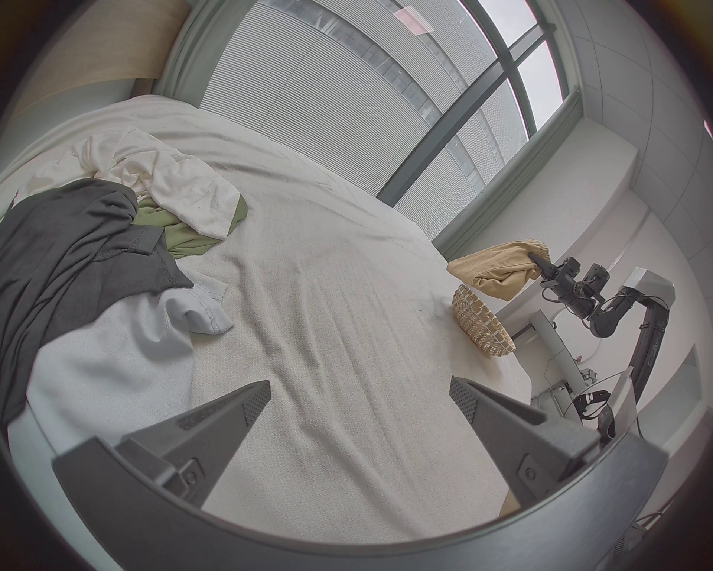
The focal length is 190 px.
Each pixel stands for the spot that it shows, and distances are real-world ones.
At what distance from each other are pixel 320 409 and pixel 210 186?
0.322m

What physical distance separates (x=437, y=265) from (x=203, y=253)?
3.068 feet

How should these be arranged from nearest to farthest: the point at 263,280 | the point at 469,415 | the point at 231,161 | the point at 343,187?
the point at 469,415, the point at 263,280, the point at 231,161, the point at 343,187

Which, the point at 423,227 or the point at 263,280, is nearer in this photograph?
the point at 263,280

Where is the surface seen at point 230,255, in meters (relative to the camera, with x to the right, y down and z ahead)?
(-0.157, -0.038, 0.213)

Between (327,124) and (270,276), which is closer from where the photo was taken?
(270,276)

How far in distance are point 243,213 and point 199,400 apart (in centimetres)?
26.3

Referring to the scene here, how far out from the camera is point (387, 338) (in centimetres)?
29.7

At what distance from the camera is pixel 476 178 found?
139.2 centimetres

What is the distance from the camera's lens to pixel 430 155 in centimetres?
114.4

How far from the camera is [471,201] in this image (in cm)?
157.4

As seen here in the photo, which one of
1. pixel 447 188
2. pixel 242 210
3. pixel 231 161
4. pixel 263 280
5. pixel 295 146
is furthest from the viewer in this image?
pixel 447 188

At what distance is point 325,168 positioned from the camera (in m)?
0.940

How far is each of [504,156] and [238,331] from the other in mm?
2199

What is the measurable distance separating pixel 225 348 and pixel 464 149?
1789mm

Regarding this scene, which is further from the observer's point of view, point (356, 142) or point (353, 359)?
point (356, 142)

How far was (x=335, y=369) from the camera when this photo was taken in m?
0.205

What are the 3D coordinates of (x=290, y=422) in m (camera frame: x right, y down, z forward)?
(-0.056, 0.117, 0.139)

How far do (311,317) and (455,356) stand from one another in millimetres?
341

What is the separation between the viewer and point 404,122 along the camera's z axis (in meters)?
1.024

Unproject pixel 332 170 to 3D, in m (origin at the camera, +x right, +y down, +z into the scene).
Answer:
(-0.149, -0.755, 1.143)

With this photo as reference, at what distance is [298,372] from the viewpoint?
17.7 cm

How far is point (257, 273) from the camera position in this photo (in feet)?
0.734
